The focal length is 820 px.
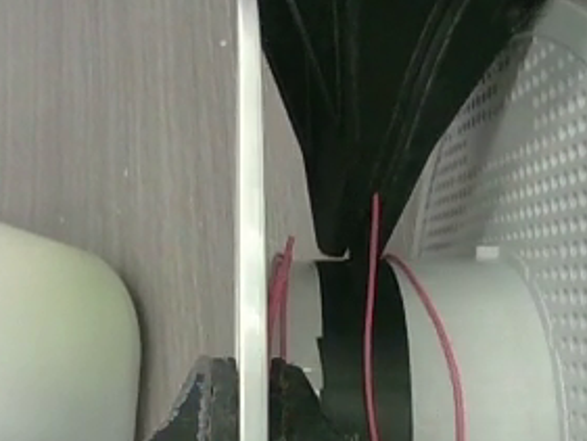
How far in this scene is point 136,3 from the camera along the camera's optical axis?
480 millimetres

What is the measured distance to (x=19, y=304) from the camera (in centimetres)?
34.7

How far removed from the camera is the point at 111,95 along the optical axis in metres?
0.479

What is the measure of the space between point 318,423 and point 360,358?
0.057 m

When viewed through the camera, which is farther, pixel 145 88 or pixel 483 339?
pixel 145 88

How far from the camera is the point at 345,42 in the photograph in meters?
0.180

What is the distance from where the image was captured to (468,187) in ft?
0.720

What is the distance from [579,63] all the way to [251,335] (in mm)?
89

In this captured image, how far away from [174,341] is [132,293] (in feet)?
0.147

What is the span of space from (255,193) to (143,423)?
30.6cm

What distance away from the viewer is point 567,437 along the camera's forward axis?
6.22 inches

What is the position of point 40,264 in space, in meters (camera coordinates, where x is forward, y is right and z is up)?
(0.374, -0.117, -0.020)

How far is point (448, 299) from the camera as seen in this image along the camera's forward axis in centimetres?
17.9

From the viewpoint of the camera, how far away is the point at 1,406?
32.7 centimetres

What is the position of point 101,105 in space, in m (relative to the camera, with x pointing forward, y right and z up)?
(0.484, -0.113, 0.067)

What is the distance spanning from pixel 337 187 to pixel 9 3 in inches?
18.64

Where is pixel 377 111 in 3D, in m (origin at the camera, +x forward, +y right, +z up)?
(0.183, 0.018, 0.024)

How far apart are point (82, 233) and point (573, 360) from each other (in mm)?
360

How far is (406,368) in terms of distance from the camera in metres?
0.164
